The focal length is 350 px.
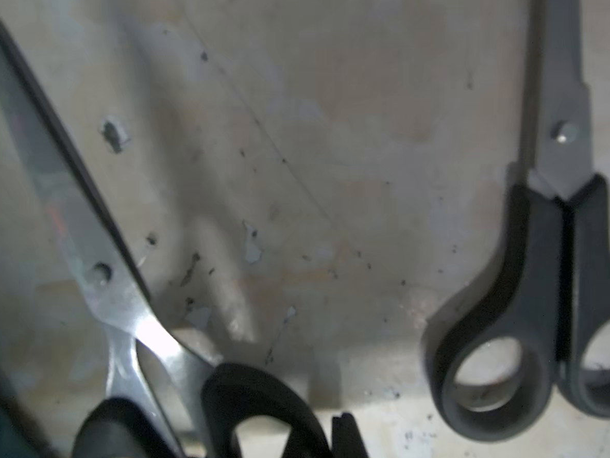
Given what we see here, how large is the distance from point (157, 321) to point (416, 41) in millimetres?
80

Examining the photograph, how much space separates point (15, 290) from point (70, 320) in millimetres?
15

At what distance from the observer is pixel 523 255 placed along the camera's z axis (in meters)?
0.081

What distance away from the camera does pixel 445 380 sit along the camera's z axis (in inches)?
3.52

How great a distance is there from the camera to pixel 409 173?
0.080 m

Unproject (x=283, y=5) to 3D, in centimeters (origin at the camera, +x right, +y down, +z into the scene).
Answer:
(-0.4, -4.2, 7.0)

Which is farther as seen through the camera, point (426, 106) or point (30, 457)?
point (30, 457)

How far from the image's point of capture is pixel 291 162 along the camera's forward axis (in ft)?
0.261

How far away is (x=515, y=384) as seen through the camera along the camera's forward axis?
0.320 feet

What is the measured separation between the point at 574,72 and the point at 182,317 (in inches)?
4.09

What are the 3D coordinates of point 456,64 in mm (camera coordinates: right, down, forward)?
(32, -32, 74)

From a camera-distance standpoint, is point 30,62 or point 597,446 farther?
point 597,446

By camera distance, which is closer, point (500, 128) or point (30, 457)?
point (500, 128)

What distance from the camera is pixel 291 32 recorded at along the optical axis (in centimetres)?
7.2

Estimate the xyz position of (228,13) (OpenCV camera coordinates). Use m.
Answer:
(-0.015, -0.040, 0.071)

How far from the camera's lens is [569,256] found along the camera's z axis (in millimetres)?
80

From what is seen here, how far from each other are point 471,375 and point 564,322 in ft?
0.088

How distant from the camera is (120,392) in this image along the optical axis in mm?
85

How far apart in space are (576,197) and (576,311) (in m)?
0.026

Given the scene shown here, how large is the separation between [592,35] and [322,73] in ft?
0.183

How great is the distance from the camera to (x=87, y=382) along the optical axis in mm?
97
